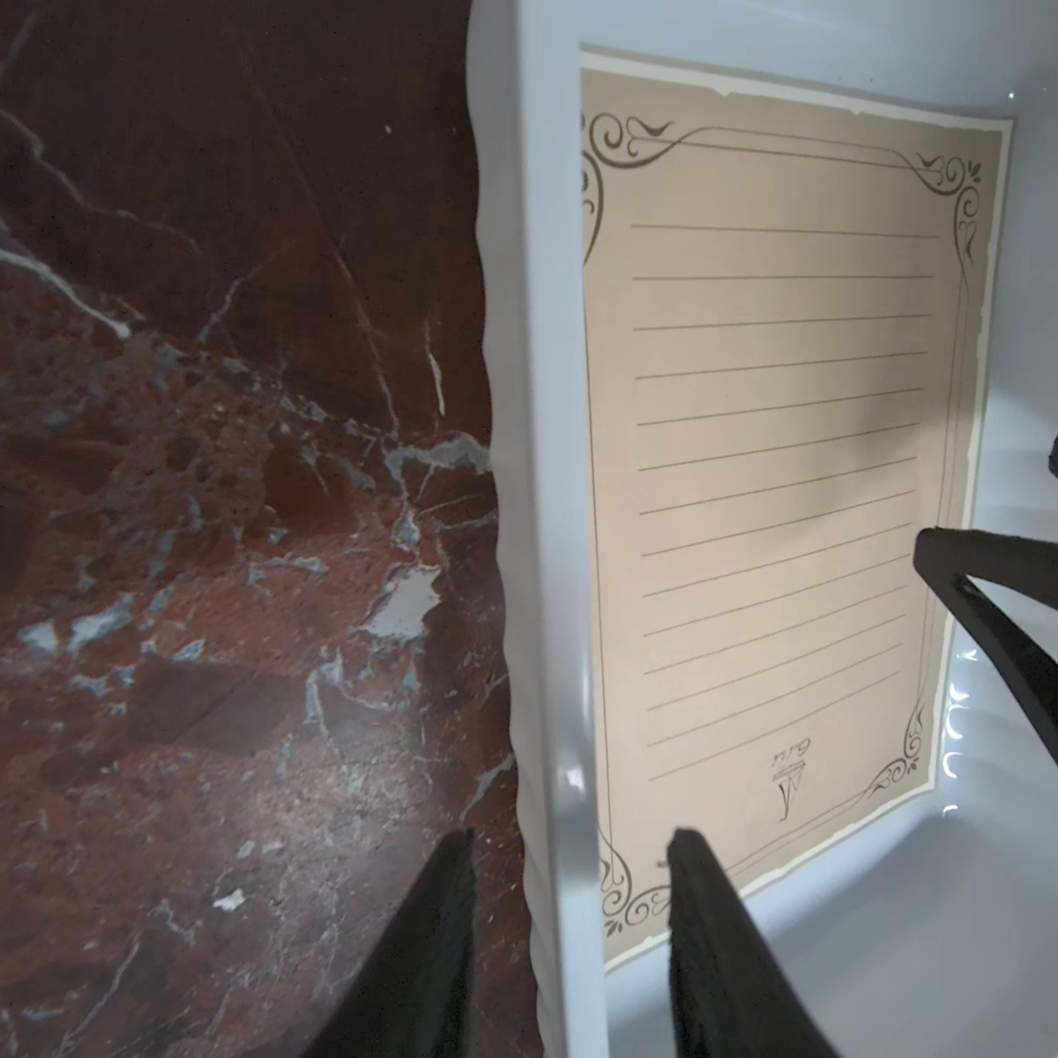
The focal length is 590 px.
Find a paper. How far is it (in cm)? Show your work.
Position in the image: (785, 222)
Endpoints: (782, 869), (795, 89)
Span in the image = sqrt((795 - 782)^2 + (869 - 89)^2) = 780 px
Physical span: about 24.9 cm
Depth = focal length * physical span / span in the image = 590 * 24.9 / 780 = 18.8 cm
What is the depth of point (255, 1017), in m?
0.151
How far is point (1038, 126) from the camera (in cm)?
20.1
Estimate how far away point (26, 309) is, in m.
0.107
